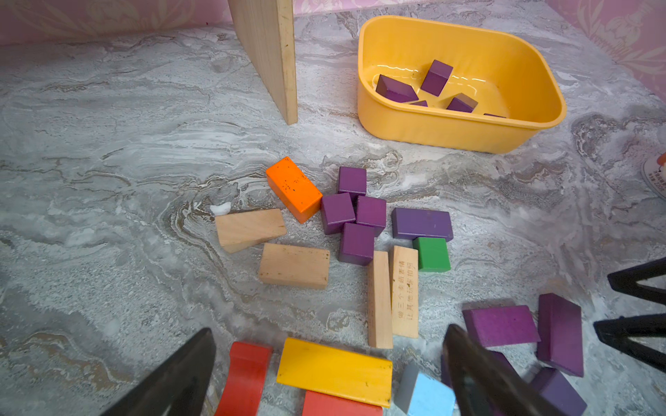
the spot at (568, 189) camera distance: 30.3 centimeters.
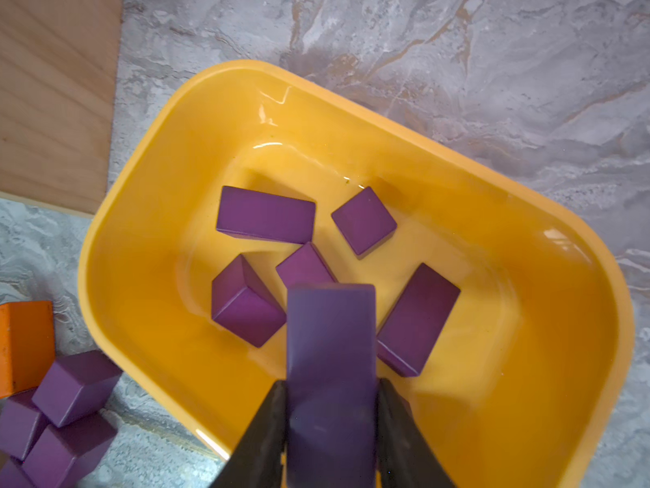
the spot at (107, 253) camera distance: 15.8 centimeters.
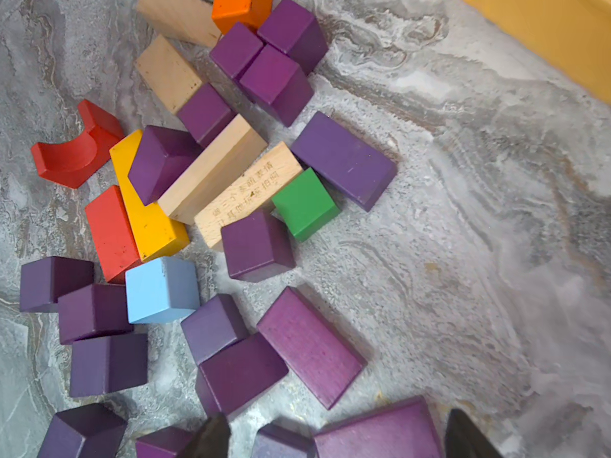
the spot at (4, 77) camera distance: 36.3 centimeters.
